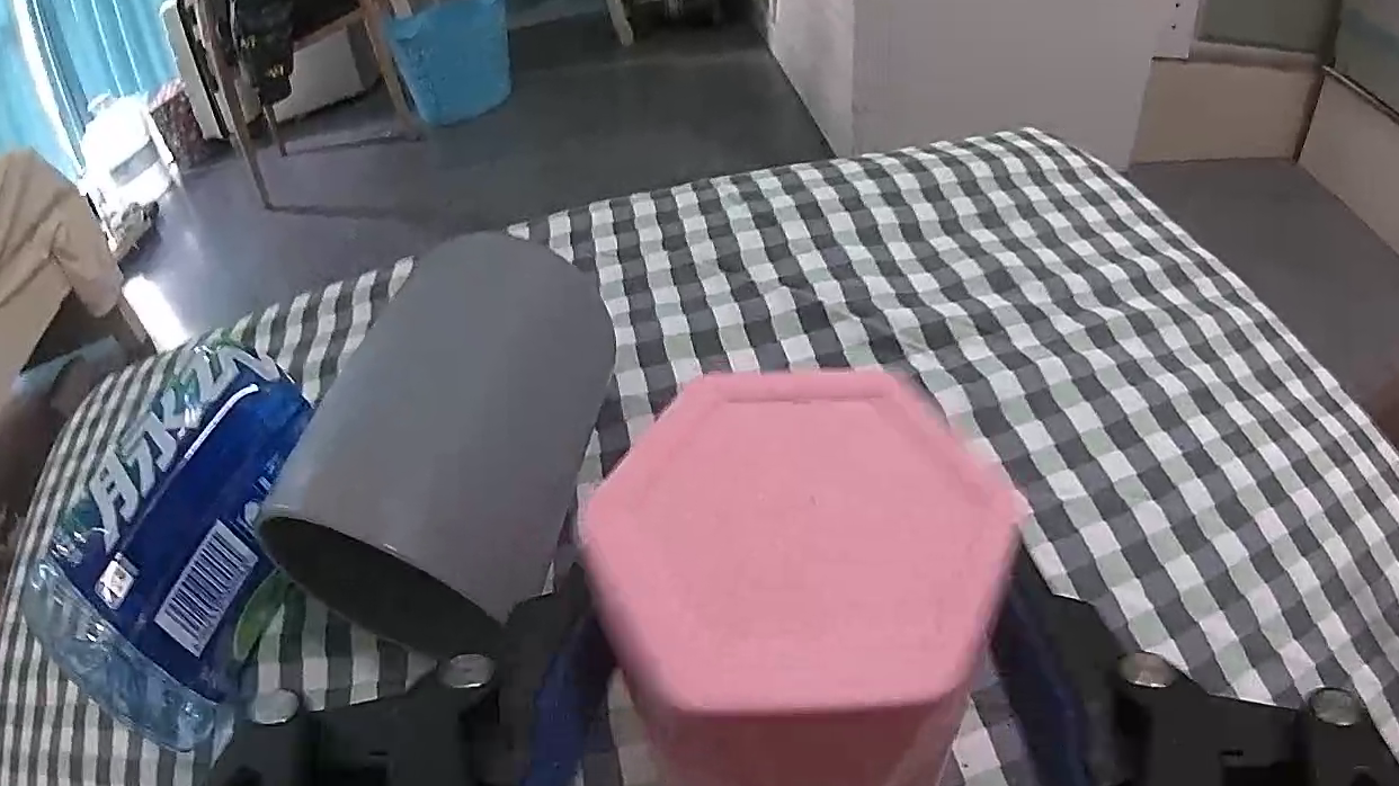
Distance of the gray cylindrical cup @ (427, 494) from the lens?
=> ~12 cm
